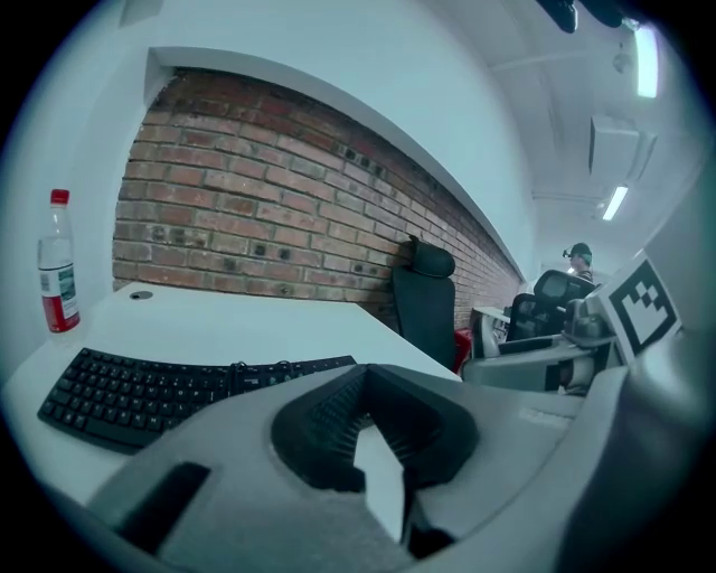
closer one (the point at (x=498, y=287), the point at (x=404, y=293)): the point at (x=404, y=293)
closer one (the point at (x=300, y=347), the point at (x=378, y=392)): the point at (x=378, y=392)
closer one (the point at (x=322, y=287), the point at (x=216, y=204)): the point at (x=216, y=204)
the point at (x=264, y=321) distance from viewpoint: 36.6 cm
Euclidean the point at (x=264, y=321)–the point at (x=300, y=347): 12.6 cm
